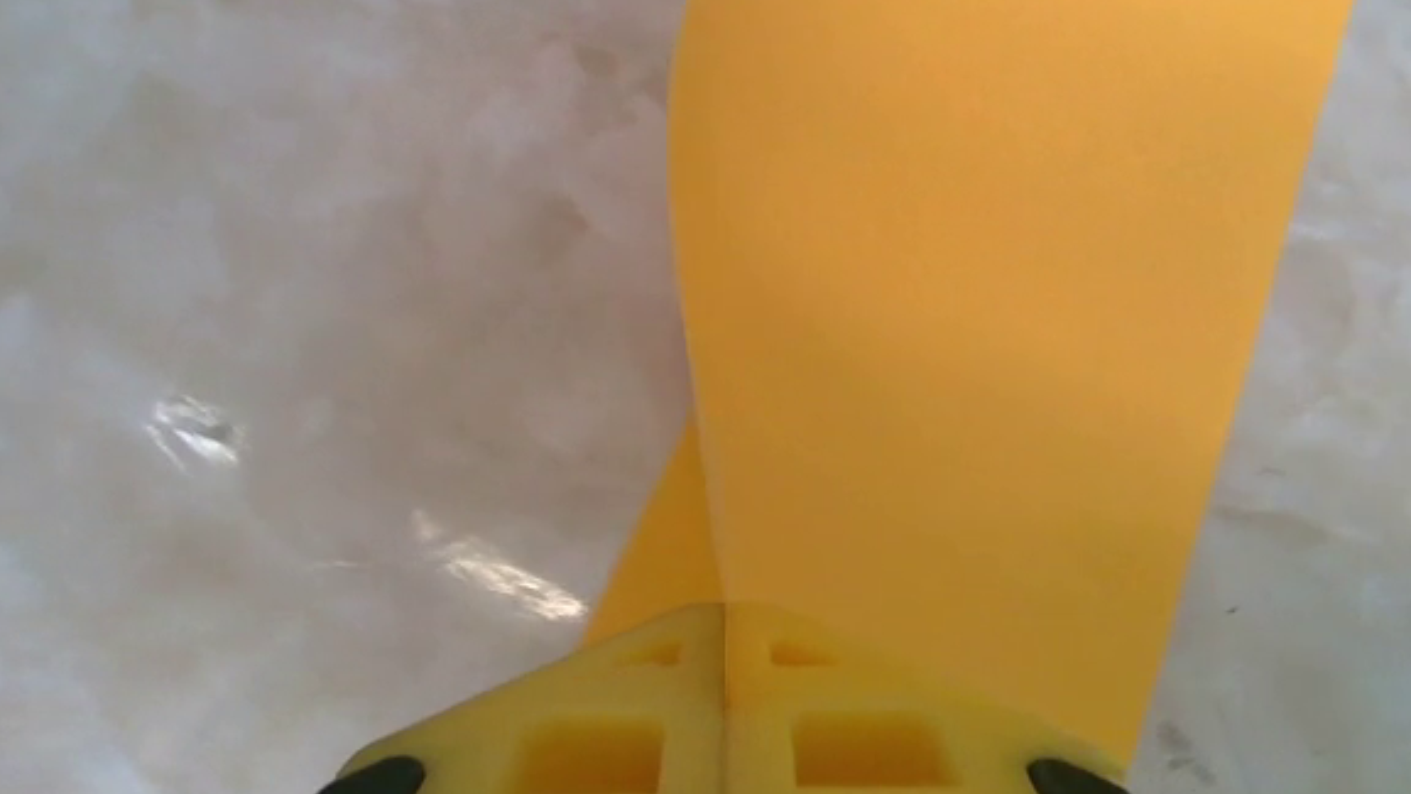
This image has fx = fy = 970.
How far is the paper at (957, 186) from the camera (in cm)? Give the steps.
Physical span ~ 13.3 cm
Endpoints: (673, 103), (1270, 278)
Span in pixels = sqrt((1270 - 673)**2 + (278 - 103)**2) = 622 px
Depth = focal length * physical span / span in pixels = 970 * 13.3 / 622 = 20.7 cm
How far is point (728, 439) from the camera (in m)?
0.178
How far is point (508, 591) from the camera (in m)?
0.165
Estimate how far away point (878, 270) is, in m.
0.191
